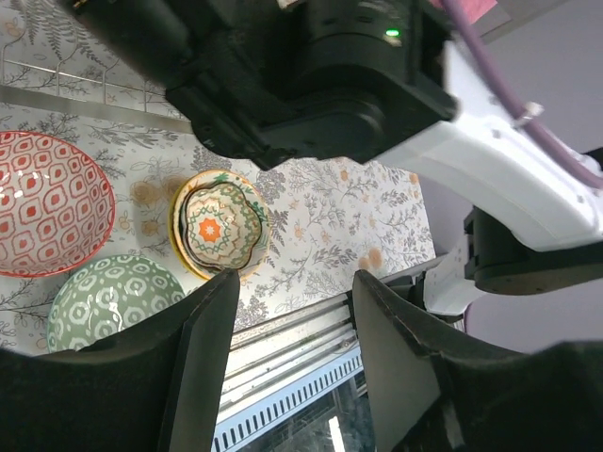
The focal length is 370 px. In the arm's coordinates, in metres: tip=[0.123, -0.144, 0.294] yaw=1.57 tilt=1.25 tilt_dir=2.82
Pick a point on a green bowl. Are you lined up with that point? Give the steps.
Green bowl: at (116, 291)
Spot straight below the gripper: (109, 301)
Offset right in the picture: about 0.004 m
Offset up in the picture: about 0.009 m
Picture right, in the arm's axes = (cos(yaw), sin(yaw)) = (cos(1.57), sin(1.57)) = (0.001, 1.000)
Picture up, in the arm's axes = (-sin(yaw), cos(yaw)) = (-1.000, 0.001)
Move = offset right * picture right + offset up * picture up = 0.004 * (0.001, 1.000) + 0.009 * (-1.000, 0.001) = (-0.009, 0.004) m
New position = tip + move = (0.123, -0.144) + (-0.009, 0.004) = (0.114, -0.140) m
Length of the move = sqrt((-0.009)^2 + 0.004^2) = 0.010 m
Lined up (within 0.02 m)? 0.010 < 0.02, so yes
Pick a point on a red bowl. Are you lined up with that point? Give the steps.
Red bowl: at (57, 200)
Spot straight below the gripper: (109, 301)
Offset right in the picture: about -0.049 m
Offset up in the picture: about 0.091 m
Picture right, in the arm's axes = (cos(yaw), sin(yaw)) = (cos(1.57), sin(1.57)) = (0.001, 1.000)
Picture up, in the arm's axes = (-sin(yaw), cos(yaw)) = (-1.000, 0.001)
Move = offset right * picture right + offset up * picture up = -0.049 * (0.001, 1.000) + 0.091 * (-1.000, 0.001) = (-0.091, -0.049) m
New position = tip + move = (0.123, -0.144) + (-0.091, -0.049) = (0.032, -0.193) m
Length of the move = sqrt((-0.091)^2 + (-0.049)^2) = 0.103 m
Lined up (within 0.02 m)? 0.103 >= 0.02, so no
